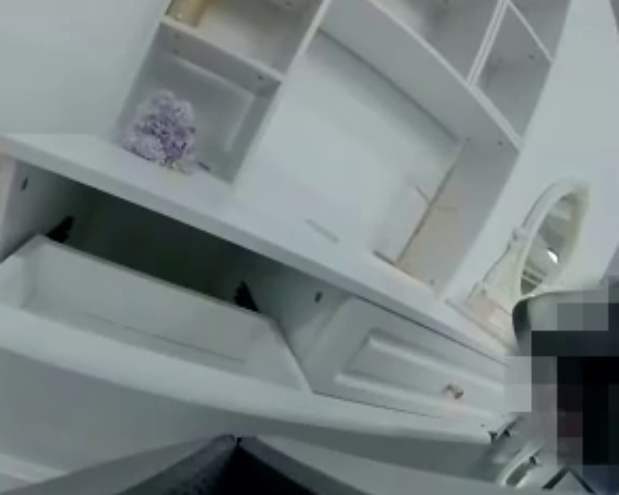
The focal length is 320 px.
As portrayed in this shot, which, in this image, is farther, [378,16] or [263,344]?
[378,16]

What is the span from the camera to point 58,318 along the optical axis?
300 mm

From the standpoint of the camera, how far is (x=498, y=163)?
97.1cm

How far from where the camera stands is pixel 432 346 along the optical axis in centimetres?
47.4

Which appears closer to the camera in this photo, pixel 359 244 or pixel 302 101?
pixel 302 101

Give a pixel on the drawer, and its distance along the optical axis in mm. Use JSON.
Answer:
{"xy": [118, 301], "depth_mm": 355}

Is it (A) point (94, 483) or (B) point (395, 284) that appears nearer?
(A) point (94, 483)

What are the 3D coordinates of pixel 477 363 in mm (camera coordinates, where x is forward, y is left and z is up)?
(547, -306, -198)

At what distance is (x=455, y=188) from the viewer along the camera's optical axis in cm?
103.9

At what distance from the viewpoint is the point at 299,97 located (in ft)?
2.878

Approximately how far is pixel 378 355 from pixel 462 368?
0.206 m

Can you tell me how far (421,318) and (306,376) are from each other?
174 millimetres

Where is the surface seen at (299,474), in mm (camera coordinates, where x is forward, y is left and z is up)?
(72, 0, -58)

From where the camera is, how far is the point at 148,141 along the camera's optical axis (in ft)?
1.607

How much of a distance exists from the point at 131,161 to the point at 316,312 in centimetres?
32.5

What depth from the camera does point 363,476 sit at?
0.077m

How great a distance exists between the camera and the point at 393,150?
3.428 ft

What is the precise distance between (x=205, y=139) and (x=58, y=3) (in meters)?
0.540
